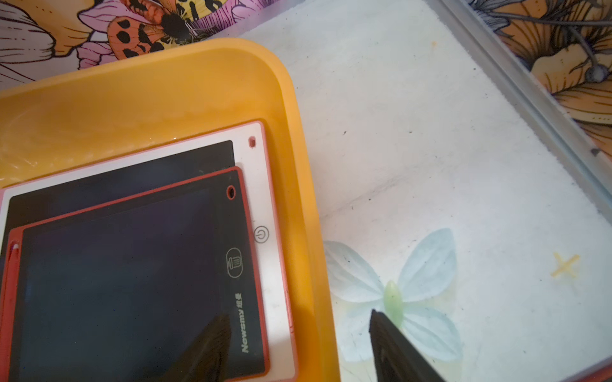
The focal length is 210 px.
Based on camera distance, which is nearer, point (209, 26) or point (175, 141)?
point (175, 141)

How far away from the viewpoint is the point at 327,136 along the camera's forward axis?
0.200 metres

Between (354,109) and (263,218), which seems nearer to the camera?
(263,218)

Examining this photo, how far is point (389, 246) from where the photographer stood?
0.174 m

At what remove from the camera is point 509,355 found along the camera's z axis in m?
0.152

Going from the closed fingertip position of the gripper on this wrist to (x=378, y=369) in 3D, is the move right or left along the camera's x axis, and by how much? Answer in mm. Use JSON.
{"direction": "right", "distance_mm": 30}

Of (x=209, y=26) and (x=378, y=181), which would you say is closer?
(x=378, y=181)

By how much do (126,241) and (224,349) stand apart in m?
0.144

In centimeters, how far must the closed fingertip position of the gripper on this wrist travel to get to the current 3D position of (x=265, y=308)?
7.0

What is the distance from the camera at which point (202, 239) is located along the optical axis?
168 mm

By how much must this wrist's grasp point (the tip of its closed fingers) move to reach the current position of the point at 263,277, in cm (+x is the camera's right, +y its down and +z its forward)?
(-2.8, 0.4, 6.6)

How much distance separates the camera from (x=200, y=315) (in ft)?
0.517

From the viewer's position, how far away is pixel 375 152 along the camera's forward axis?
19.2cm

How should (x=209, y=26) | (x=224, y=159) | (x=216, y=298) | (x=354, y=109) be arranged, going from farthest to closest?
(x=209, y=26) → (x=354, y=109) → (x=224, y=159) → (x=216, y=298)

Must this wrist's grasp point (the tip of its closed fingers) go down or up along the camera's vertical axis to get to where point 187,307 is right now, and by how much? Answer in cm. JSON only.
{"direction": "down", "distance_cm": 2.4}

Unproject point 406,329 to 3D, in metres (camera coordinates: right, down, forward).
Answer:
(0.080, 0.091, 0.162)

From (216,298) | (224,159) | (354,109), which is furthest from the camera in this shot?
(354,109)

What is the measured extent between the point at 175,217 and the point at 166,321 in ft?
0.238

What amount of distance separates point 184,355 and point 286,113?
0.118 meters

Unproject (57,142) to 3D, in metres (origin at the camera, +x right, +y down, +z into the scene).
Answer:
(-0.190, -0.042, 0.167)

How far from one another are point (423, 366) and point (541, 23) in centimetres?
32.9

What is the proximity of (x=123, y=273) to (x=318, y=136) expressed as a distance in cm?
19.5

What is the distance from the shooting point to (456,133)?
0.621 feet

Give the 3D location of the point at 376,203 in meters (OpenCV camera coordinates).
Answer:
(0.065, 0.003, 0.183)

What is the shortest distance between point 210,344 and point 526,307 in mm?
216

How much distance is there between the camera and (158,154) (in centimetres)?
18.5

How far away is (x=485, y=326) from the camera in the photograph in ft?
0.516
